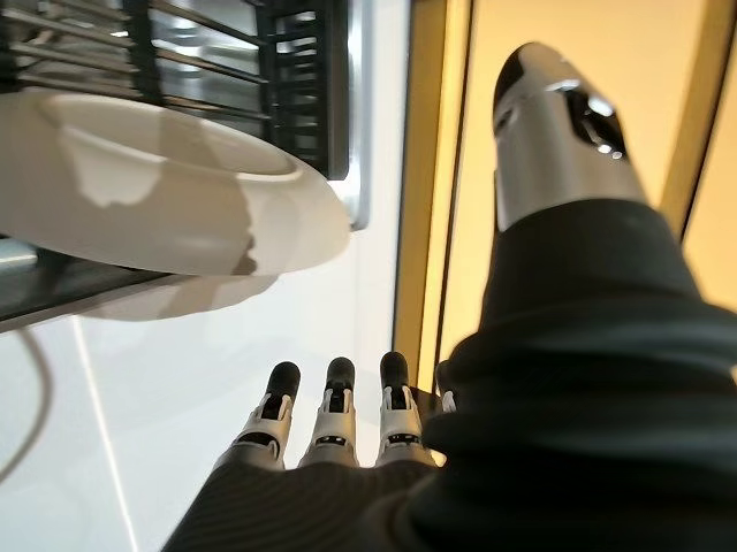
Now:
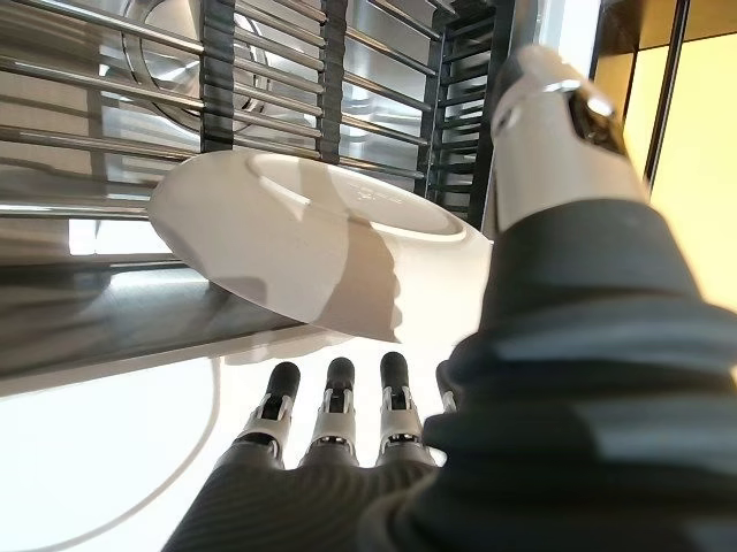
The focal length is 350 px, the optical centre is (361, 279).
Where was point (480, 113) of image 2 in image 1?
[314, 51]
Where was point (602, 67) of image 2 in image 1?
[418, 11]
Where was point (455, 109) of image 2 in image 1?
[289, 46]
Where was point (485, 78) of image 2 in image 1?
[313, 14]
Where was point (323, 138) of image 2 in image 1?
[140, 74]
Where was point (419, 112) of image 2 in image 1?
[255, 47]
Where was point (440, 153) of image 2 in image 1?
[280, 93]
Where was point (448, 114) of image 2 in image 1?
[282, 50]
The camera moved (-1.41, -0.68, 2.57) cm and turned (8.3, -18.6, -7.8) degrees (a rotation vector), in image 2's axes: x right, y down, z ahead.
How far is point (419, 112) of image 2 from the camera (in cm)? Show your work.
Match in image 1: (255, 47)
Lens distortion: small
With the camera's turn undone = (255, 47) rotated by (-8.3, 18.6, 7.8) degrees = (401, 116)
Shift in x = 401 - 419 = -18 px
Pixels from centre = 401 - 361 = 40 px
Depth = (focal length × move right - pixels from centre × move ahead) / shift = (350 × (-1.41) - 40 × 2.57) / (-18) = (-493.5 - 102.8) / (-18) = -596.3 / (-18) = 33.1 cm
